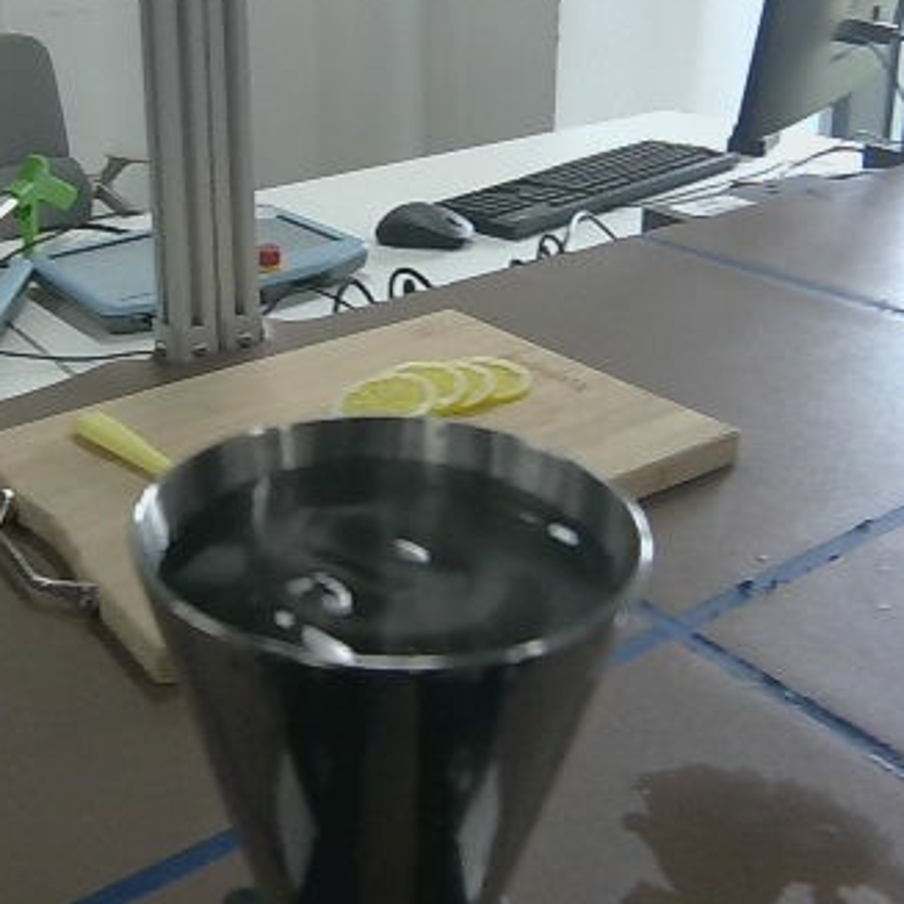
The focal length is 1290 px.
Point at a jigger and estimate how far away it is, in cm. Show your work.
Location: (352, 698)
Endpoints: (181, 674), (598, 674)
Size in pixels = 598 − 181 = 417 px
Physical size ≈ 6.0 cm
Distance from the camera = focal length × physical size / size in pixels = 1290 × 6.0 / 417 = 18.6 cm
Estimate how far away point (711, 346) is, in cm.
80.3
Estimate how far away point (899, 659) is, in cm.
49.6
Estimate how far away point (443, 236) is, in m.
1.388
